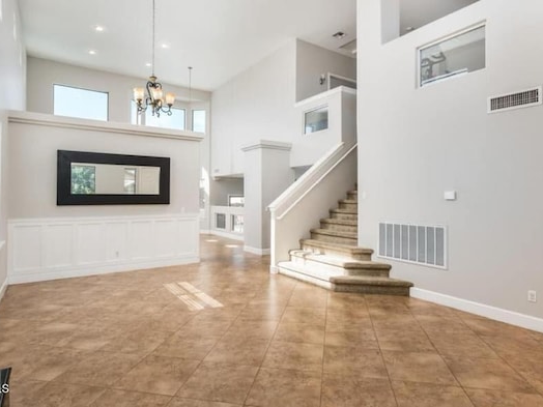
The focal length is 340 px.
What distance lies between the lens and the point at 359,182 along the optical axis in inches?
226

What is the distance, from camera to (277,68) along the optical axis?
9.60m

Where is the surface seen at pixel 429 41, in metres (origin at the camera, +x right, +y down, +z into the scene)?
(2.24, -2.29, 4.76)

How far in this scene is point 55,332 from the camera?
3501 mm

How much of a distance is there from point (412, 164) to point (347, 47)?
19.4ft

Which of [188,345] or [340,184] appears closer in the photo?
[188,345]

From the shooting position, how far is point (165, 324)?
148 inches

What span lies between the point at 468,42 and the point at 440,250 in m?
2.73

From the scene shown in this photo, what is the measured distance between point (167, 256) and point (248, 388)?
186 inches

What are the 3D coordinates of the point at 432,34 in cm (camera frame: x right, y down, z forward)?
(225, -236, 471)

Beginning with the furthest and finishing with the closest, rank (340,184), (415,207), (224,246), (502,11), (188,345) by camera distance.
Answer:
1. (224,246)
2. (340,184)
3. (415,207)
4. (502,11)
5. (188,345)

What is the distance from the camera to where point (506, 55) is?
3.88 m

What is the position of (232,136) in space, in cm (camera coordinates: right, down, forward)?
(-135, -234, 1168)

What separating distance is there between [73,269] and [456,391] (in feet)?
19.3

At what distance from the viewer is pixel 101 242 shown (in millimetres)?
6123

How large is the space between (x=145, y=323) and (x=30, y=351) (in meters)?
1.06

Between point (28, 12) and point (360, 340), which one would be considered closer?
point (360, 340)

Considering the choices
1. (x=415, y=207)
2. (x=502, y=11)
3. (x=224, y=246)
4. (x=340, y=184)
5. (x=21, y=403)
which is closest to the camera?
(x=21, y=403)

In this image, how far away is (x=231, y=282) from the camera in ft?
18.4

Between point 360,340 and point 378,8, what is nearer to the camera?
point 360,340

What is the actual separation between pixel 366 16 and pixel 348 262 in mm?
4113

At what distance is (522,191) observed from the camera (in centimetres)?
374

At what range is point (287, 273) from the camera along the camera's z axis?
6.05 m
